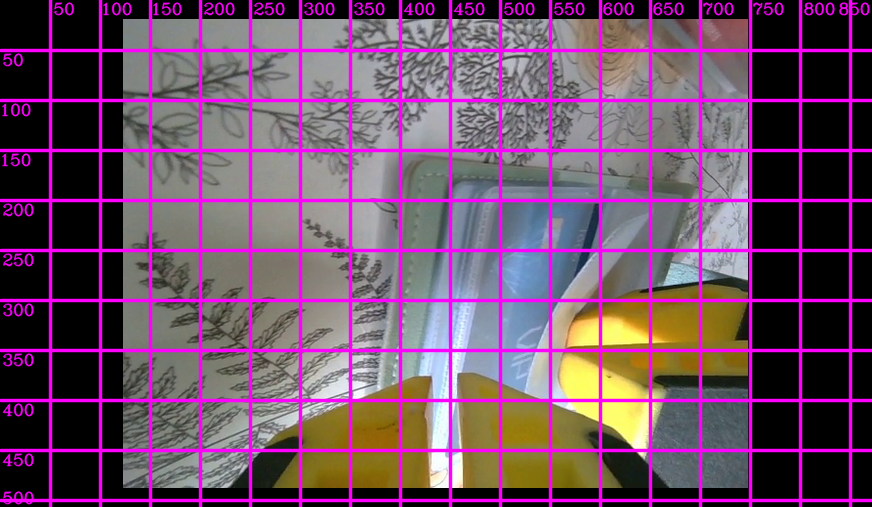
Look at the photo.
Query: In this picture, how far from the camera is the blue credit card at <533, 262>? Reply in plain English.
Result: 4.6 inches or so.
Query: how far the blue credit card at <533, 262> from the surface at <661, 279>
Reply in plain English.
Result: Close to 4.4 inches.
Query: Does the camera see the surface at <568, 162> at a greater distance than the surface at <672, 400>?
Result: yes
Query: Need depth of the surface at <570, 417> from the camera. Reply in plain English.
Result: Close to 2.7 inches.
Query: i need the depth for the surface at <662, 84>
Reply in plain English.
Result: The camera is 5.7 inches from the surface at <662, 84>.
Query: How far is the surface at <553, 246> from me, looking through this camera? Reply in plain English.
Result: I'd say 4.7 inches.
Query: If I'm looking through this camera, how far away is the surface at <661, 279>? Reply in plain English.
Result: 7.5 inches, roughly.
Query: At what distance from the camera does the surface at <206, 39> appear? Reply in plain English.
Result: 2.5 inches.
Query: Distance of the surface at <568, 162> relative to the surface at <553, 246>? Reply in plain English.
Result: Estimated: 1.2 inches.
